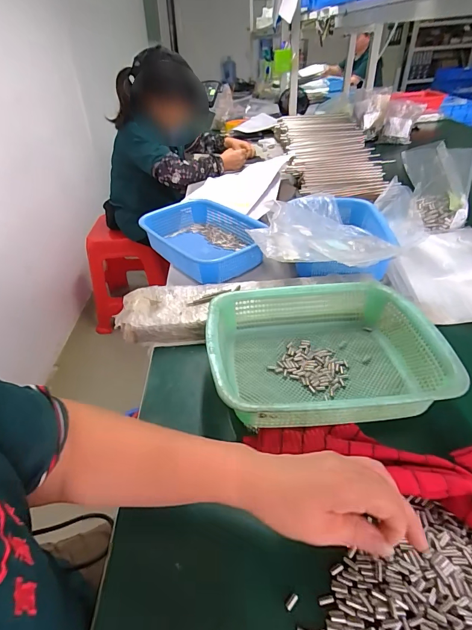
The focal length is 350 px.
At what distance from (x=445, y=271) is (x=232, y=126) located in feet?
4.366

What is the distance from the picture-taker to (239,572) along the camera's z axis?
366mm

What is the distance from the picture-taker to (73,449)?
34.3 centimetres

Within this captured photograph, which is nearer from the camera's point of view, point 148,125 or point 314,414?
point 314,414

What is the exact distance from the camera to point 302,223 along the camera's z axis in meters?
0.760

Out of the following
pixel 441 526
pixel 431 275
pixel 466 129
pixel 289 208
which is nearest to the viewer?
pixel 441 526

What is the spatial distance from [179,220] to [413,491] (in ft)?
2.312

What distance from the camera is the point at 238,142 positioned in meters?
1.317

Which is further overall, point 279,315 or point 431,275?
point 431,275

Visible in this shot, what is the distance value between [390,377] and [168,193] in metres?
0.959

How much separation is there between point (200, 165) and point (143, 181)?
212 mm

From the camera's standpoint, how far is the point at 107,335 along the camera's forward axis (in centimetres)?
173.9

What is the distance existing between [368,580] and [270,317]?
33.1 centimetres

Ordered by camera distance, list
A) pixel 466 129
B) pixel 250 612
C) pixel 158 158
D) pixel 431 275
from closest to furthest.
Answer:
pixel 250 612
pixel 431 275
pixel 158 158
pixel 466 129

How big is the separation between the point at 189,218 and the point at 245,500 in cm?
69.4

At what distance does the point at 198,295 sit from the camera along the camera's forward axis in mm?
628

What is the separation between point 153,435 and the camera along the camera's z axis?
0.363 m

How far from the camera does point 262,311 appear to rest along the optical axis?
1.899ft

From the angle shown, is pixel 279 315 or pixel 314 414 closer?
pixel 314 414

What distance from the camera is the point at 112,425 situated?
361mm

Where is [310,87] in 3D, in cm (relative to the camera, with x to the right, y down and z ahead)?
(52.1, -161.1, 231.3)

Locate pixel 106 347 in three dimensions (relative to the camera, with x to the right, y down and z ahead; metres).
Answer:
(-0.651, 0.145, 1.737)

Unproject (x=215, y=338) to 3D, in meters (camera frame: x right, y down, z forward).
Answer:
(-0.029, 0.026, 0.477)
